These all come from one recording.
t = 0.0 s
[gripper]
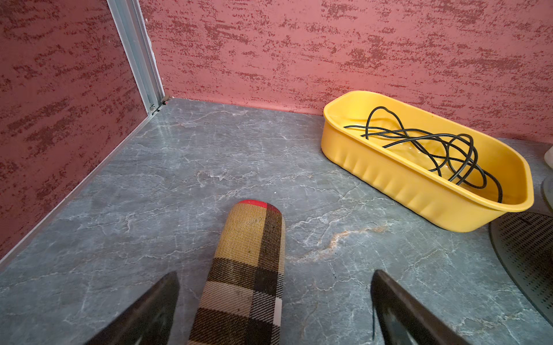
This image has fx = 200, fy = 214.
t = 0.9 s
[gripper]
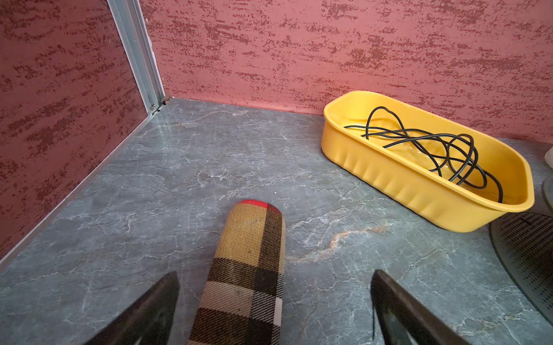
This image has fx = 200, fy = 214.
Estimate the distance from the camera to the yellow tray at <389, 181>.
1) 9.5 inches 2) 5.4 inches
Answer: 1)
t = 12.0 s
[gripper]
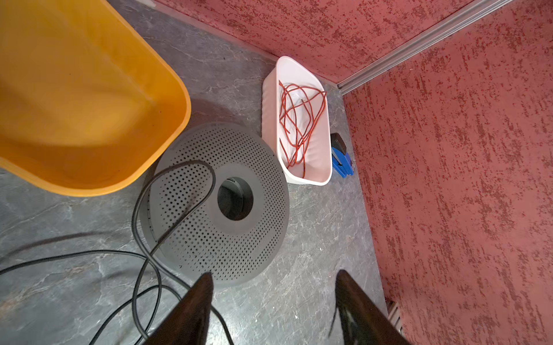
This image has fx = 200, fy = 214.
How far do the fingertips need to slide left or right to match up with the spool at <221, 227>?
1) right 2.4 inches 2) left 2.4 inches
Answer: 2)
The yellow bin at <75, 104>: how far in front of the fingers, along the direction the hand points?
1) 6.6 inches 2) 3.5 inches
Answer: 1)
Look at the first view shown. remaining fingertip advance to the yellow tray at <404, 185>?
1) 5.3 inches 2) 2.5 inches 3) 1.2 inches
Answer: 1)
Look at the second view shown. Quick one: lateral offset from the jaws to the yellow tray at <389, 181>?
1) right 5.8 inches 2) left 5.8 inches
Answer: 1)
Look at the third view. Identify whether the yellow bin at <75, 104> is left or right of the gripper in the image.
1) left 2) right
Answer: 1)
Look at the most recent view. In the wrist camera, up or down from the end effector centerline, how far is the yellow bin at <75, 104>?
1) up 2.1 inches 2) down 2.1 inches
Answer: 1)
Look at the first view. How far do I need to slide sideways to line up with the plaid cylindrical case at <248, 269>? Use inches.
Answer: Left 0.7 inches.
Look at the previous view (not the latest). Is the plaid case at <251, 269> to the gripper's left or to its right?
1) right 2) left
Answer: 2)
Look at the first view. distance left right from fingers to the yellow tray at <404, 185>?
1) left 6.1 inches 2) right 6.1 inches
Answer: 2)
